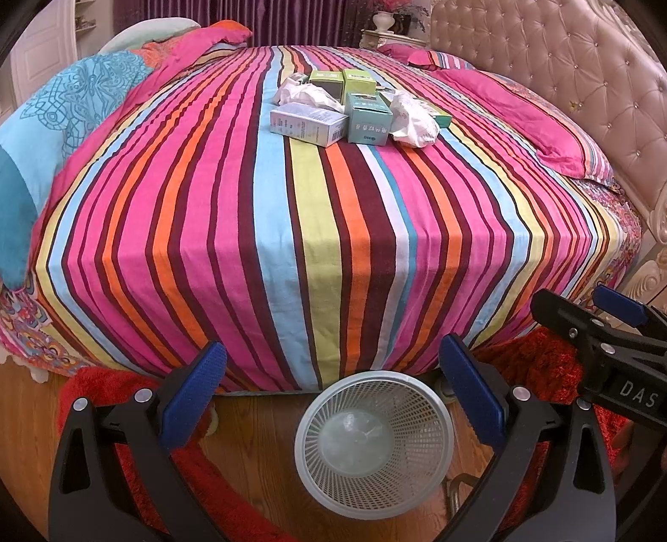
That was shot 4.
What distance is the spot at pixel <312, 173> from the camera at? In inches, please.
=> Roughly 9.5 inches.
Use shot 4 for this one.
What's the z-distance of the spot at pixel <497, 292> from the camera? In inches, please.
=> Approximately 11.6 inches.
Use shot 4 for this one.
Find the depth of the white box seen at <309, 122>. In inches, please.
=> Approximately 10.2 inches.
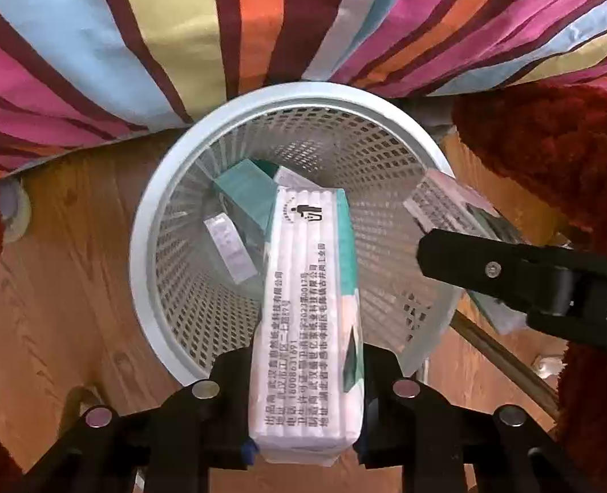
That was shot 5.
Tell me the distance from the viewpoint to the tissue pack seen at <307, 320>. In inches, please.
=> Depth: 3.0 inches.
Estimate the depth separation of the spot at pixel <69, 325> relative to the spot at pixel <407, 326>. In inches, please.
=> Looks like 3.9 inches.
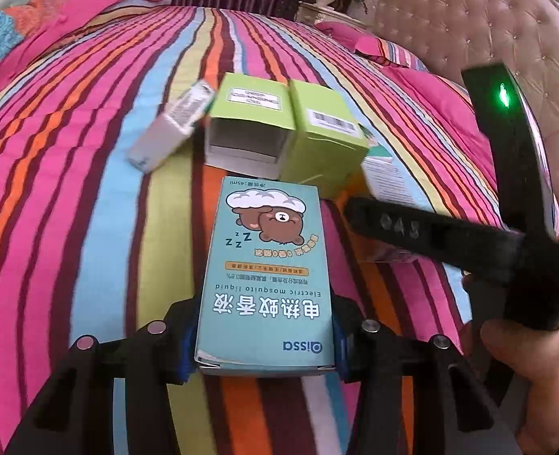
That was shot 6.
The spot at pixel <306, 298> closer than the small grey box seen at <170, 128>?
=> Yep
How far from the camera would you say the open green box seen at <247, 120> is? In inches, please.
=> The open green box seen at <247, 120> sits about 5.6 inches away.
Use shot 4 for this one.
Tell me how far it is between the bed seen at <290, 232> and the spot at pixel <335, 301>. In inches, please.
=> I get 3.2 inches.
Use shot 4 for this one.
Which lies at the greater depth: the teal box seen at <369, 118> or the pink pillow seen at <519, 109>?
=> It's the pink pillow.
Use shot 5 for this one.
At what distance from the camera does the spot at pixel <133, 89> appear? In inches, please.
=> Looks like 5.8 inches.
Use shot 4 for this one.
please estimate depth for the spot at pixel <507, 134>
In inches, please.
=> The spot at pixel <507, 134> sits about 17.2 inches away.
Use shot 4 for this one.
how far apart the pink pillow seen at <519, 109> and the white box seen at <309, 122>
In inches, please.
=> Approximately 27.0 inches.
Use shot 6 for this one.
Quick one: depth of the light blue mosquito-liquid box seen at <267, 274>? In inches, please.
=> The depth is 3.6 inches.
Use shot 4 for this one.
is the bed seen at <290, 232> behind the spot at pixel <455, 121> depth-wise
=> Nope
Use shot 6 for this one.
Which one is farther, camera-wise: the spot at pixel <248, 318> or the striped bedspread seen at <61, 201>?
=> The more distant is the striped bedspread seen at <61, 201>.
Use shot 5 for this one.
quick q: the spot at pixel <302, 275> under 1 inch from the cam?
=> Nope
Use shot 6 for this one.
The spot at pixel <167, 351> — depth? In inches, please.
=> 2.6 inches.
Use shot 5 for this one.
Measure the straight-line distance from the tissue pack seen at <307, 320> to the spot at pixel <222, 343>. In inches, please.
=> 9.2 inches
